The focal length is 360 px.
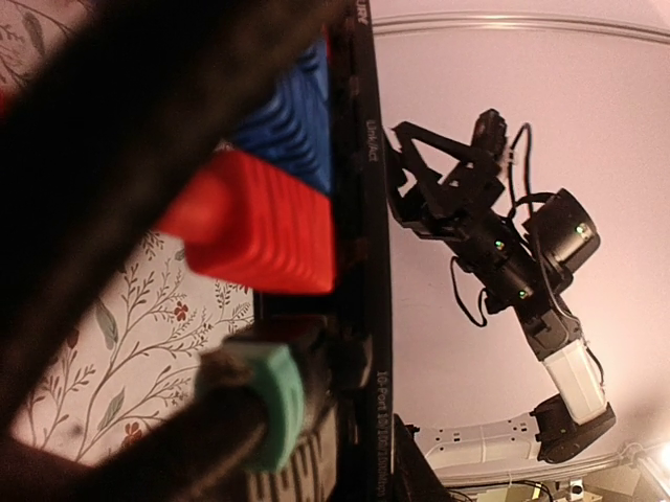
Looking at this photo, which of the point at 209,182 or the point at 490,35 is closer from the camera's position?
the point at 209,182

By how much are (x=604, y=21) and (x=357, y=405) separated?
3.007 ft

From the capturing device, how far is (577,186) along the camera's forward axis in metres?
0.60

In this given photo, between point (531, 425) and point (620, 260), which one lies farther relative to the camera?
point (620, 260)

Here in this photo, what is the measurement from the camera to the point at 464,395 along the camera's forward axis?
27.12 inches

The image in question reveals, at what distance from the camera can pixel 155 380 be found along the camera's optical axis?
0.608 ft

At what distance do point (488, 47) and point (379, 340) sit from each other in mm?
762

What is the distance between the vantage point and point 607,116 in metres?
0.57

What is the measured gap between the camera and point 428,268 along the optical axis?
0.68 metres

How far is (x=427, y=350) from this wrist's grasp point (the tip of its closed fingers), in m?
0.66

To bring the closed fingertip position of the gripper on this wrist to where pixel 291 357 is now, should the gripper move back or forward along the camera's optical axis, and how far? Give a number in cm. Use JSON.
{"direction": "back", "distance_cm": 4.2}

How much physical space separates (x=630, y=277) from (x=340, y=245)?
0.84 m

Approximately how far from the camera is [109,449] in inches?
5.43

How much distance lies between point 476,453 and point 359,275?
51.3cm

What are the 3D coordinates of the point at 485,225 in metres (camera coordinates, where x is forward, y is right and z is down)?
(0.300, 0.138, -0.019)

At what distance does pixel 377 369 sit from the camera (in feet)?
0.23

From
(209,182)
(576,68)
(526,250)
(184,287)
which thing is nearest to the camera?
(209,182)

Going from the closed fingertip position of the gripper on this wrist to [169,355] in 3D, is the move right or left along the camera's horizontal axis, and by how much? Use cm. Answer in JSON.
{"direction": "left", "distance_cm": 10.3}

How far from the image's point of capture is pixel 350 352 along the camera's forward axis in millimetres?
68

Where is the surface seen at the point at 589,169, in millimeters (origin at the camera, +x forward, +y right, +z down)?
(595, 535, -158)

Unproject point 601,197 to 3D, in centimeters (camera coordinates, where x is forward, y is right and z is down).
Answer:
(59.4, 56.4, -10.2)

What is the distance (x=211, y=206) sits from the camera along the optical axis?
0.150 ft

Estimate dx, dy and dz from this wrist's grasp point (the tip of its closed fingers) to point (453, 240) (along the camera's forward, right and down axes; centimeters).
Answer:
(20.7, 10.7, -5.7)

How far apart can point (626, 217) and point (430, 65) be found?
0.53m

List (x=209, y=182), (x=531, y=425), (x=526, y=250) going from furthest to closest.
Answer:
(x=531, y=425)
(x=526, y=250)
(x=209, y=182)

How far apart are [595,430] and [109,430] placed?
1.803 feet

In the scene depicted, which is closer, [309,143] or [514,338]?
[309,143]
